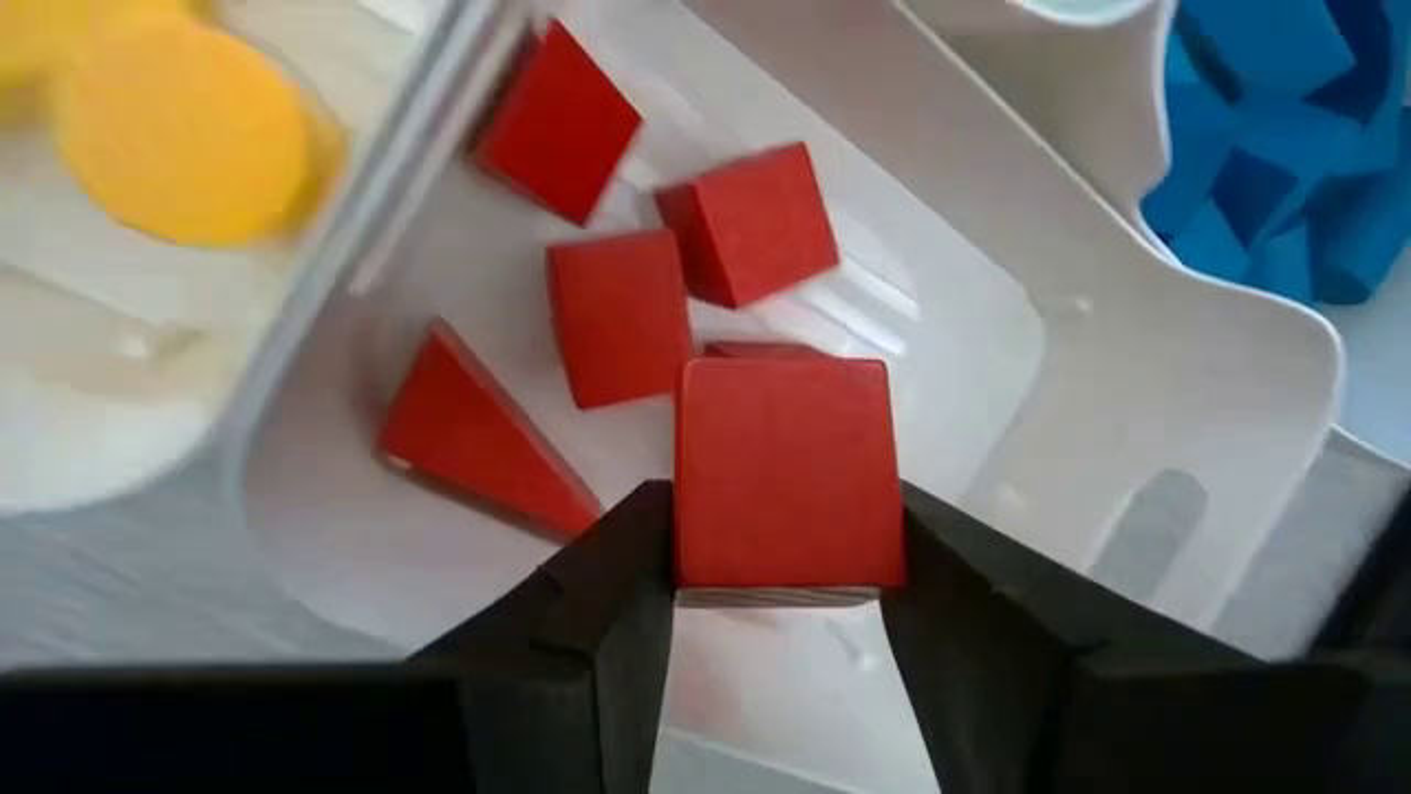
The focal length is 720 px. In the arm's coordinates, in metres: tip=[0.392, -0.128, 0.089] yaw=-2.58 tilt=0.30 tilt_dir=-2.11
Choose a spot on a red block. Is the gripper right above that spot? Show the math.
Red block: at (788, 477)
Going straight down, the gripper lands at: (777, 519)
Offset right in the image ≈ -0.003 m
Offset up in the image ≈ 0.012 m
Image right, in the arm's axes = (cos(yaw), sin(yaw)) = (cos(-2.58), sin(-2.58)) = (-0.846, -0.533)
Image up, in the arm's axes = (-sin(yaw), cos(yaw)) = (0.533, -0.846)
Move = offset right × image right + offset up × image up = -0.003 × (-0.846, -0.533) + 0.012 × (0.533, -0.846) = (0.009, -0.009) m
Target = tip + move = (0.392, -0.128) + (0.009, -0.009) = (0.401, -0.137) m
Distance to move = √(0.009² + (-0.009)²) = 0.013 m
Lined up (within 0.02 m)? 0.013 < 0.02, so yes
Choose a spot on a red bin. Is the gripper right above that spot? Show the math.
Red bin: at (968, 351)
Going straight down, the gripper lands at: (777, 519)
Offset right in the image ≈ 0.100 m
Offset up in the image ≈ 0.007 m
Image right, in the arm's axes = (cos(yaw), sin(yaw)) = (cos(-2.58), sin(-2.58)) = (-0.846, -0.533)
Image up, in the arm's axes = (-sin(yaw), cos(yaw)) = (0.533, -0.846)
Move = offset right × image right + offset up × image up = 0.100 × (-0.846, -0.533) + 0.007 × (0.533, -0.846) = (-0.081, -0.059) m
Target = tip + move = (0.392, -0.128) + (-0.081, -0.059) = (0.311, -0.187) m
Distance to move = √((-0.081)² + (-0.059)²) = 0.100 m
Lined up (within 0.02 m)? 0.100 ≥ 0.02, so no
